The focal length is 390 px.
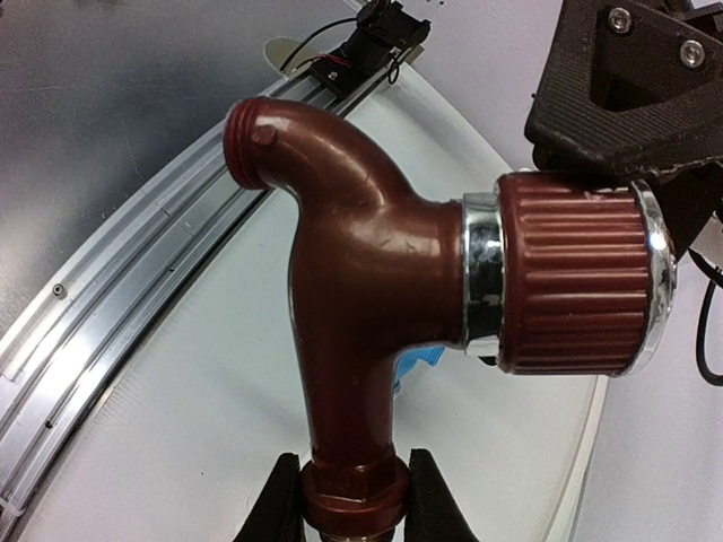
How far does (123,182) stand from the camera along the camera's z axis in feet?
1.039

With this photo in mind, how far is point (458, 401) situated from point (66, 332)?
428 millimetres

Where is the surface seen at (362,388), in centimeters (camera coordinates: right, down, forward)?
(0.2, 2.2, 7.2)

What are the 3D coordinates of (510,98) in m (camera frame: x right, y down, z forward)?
(0.301, -0.332, 0.656)

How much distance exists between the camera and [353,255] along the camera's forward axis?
65 millimetres

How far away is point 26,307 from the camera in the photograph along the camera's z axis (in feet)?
0.778

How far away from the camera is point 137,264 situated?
0.991ft

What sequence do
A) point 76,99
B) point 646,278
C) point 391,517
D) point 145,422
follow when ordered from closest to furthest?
point 646,278 < point 391,517 < point 145,422 < point 76,99

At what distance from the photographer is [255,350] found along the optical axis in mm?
347

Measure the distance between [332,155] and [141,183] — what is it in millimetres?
331

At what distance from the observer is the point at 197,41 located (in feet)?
1.371

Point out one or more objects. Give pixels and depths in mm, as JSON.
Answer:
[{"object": "ribbed round knob", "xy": [566, 277], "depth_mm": 54}, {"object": "dark red-brown faucet", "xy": [350, 294], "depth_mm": 65}]

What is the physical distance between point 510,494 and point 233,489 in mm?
379

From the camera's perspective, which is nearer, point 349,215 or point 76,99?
point 349,215

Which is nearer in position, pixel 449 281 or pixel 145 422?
pixel 449 281

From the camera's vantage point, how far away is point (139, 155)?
334 mm

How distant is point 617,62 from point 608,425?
819mm

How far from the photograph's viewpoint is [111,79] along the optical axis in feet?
1.113
